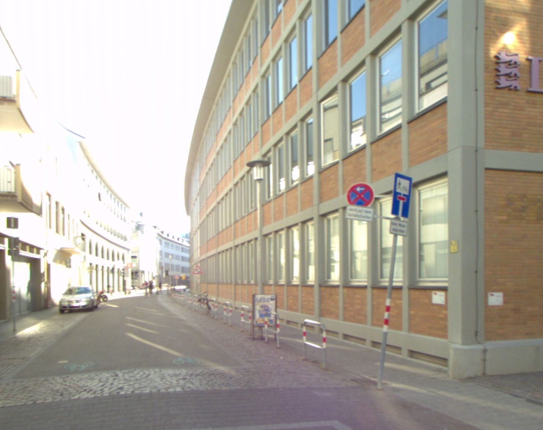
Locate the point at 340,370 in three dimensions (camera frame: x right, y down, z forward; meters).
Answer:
(1.35, 3.09, 7.82)

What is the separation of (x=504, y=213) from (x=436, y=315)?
2006 mm

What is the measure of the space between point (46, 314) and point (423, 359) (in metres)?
18.9

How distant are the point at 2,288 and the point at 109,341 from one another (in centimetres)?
565

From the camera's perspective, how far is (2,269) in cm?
1516

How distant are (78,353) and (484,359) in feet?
26.8

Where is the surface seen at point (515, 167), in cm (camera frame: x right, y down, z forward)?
(395, -70, 744)

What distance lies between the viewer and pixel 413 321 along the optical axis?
25.9 ft

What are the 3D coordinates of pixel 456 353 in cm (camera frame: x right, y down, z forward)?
(298, 227, 669)

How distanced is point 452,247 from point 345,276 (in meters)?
3.71

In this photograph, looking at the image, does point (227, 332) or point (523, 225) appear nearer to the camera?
point (523, 225)

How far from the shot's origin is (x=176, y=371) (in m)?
6.93

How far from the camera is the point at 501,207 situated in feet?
24.0

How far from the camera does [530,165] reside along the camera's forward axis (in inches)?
297

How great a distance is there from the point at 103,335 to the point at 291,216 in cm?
719

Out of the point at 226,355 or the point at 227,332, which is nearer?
the point at 226,355

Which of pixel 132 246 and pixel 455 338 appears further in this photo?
pixel 132 246

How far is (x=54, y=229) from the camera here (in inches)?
989

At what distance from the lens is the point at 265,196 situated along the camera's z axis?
16.8 m

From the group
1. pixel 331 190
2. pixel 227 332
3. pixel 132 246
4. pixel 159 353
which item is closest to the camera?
pixel 159 353

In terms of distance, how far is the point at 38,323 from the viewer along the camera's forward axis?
15215 millimetres

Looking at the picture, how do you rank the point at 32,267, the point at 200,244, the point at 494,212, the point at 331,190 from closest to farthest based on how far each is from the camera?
the point at 494,212 → the point at 331,190 → the point at 32,267 → the point at 200,244

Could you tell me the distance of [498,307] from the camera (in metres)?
7.05
